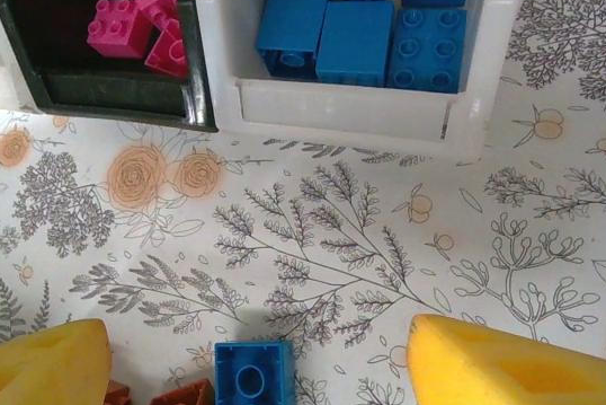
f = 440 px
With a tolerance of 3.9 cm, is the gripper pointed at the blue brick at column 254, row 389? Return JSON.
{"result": false}
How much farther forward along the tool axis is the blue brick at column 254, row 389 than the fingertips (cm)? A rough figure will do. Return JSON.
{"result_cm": 6}
